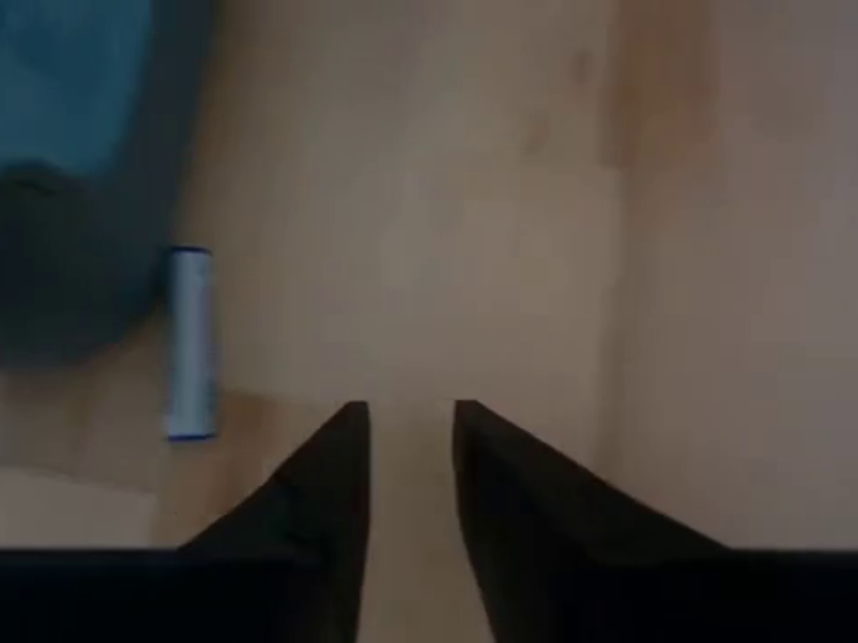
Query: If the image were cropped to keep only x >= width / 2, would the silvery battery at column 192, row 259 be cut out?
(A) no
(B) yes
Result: B
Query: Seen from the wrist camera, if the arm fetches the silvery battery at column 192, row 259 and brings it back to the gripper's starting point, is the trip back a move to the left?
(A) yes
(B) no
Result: B
